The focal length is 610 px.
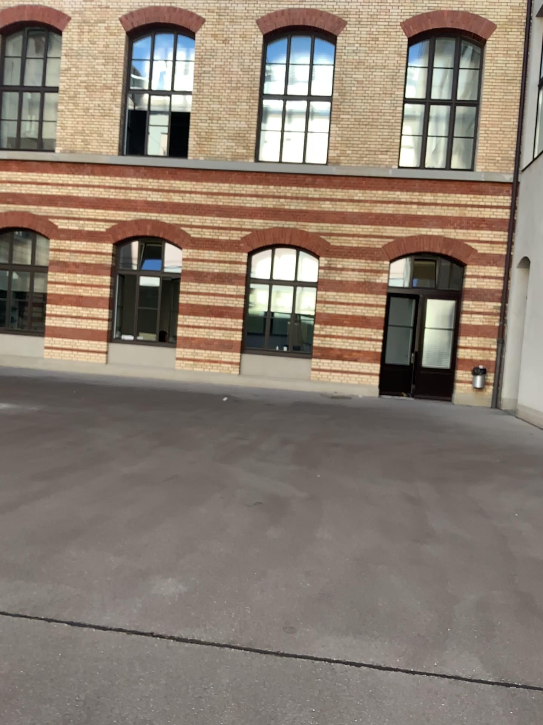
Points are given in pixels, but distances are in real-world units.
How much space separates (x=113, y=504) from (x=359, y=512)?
184cm

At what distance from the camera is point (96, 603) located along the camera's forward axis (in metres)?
2.80

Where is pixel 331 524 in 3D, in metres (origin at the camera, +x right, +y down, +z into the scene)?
(0.42, 1.16, 4.33)

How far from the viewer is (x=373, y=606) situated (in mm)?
3014

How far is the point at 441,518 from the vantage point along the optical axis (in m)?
4.67

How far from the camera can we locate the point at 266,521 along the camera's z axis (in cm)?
428

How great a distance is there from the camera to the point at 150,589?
3.01 metres

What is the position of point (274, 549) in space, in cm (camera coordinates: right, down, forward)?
(1, 116, 373)

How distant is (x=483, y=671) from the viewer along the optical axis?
2.48m

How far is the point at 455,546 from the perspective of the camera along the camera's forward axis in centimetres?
405

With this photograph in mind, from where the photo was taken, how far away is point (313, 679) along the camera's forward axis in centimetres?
234

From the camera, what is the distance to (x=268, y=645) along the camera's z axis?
2553 millimetres

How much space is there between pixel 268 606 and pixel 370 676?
683 mm

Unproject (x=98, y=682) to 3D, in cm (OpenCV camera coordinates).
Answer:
(-63, 117, 220)
